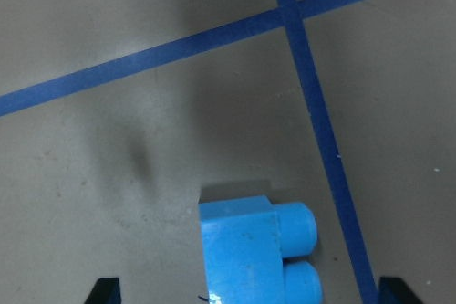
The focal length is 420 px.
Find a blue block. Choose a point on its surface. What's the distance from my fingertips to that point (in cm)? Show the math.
Where the fingertips would meet: pixel (252, 284), depth ≈ 16.0 cm
Blue block: pixel (264, 298), depth ≈ 20.4 cm
Forward = object depth − fingertip depth = 20.4 − 16.0 = 4.4 cm
Right of the fingertips ≈ 0.9 cm
Down from the fingertips ≈ 2.3 cm
Straight-line distance = √(forward² + right² + down²) = √(4.4² + 0.9² + 2.3²) = 5.0 cm
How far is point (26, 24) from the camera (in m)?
0.212
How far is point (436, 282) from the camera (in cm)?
24.0
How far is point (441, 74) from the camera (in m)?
0.226
